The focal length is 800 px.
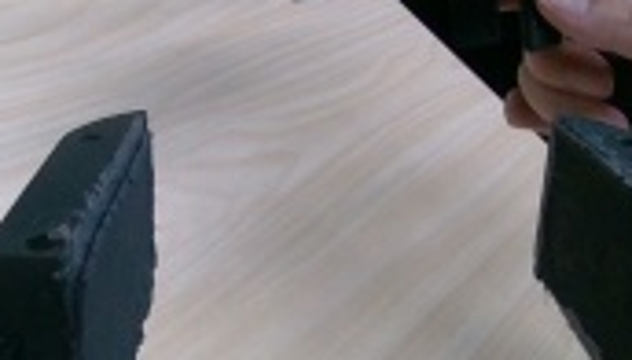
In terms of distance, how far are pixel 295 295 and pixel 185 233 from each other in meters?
0.056

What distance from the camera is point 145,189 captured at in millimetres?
94

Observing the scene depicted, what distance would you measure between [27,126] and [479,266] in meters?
0.244

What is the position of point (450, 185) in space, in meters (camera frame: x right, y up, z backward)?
(0.078, -0.003, -0.472)

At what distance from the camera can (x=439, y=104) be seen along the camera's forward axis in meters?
0.525

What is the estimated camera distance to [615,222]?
8.6 centimetres

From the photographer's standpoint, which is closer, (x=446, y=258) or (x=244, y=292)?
(x=244, y=292)

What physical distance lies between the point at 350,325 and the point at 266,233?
56 mm

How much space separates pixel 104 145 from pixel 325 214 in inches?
12.26

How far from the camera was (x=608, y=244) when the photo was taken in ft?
0.289

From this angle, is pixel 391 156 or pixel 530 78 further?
pixel 391 156

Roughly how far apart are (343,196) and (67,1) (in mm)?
174

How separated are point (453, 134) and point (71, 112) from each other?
9.98 inches

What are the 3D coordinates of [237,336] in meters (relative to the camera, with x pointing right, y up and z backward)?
(-0.032, -0.063, -0.325)

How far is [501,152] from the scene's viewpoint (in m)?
0.527

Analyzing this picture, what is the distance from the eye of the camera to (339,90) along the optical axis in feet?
1.558

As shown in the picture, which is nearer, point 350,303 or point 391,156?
point 350,303

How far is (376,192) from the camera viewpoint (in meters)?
0.431

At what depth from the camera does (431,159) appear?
0.478 m

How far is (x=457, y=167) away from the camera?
48.8 centimetres

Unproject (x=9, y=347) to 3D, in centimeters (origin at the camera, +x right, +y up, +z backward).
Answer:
(-2.7, -1.4, -6.9)

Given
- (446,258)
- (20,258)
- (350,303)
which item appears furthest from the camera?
(446,258)

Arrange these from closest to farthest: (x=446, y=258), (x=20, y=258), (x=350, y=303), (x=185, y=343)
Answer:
(x=20, y=258) < (x=185, y=343) < (x=350, y=303) < (x=446, y=258)
